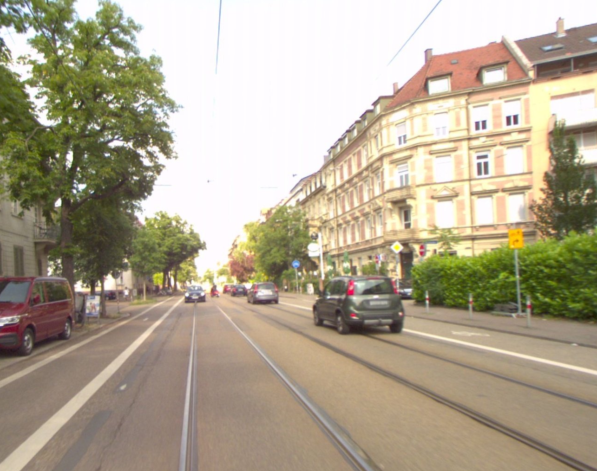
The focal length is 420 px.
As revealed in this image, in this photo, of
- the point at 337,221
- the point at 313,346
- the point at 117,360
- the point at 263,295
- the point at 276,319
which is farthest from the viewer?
the point at 337,221

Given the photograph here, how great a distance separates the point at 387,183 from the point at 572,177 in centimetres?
1236

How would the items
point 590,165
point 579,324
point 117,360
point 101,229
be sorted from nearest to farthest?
1. point 117,360
2. point 579,324
3. point 101,229
4. point 590,165

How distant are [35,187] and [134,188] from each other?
370 centimetres

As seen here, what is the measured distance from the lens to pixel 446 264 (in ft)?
70.4

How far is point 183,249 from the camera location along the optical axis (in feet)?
188

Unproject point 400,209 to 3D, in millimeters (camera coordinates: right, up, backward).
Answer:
(7856, 1986, -39588)

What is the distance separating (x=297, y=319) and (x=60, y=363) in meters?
10.8

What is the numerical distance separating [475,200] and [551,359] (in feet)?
98.0

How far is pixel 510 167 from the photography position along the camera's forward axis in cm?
3784

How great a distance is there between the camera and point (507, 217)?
37299 millimetres

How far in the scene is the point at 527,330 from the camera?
13.6m

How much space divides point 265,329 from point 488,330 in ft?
21.4

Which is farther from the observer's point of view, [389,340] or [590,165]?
[590,165]

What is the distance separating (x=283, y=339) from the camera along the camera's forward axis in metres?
11.8

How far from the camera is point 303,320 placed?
17.3m

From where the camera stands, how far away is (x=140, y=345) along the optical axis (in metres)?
11.0

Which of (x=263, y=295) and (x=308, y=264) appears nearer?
(x=263, y=295)

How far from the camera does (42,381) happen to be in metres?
6.74

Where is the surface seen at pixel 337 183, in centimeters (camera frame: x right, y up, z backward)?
(372, 576, -5312)

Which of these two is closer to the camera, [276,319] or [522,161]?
[276,319]

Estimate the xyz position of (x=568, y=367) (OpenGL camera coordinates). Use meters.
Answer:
(4.55, -2.39, -8.64)

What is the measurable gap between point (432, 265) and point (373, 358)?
1243 cm
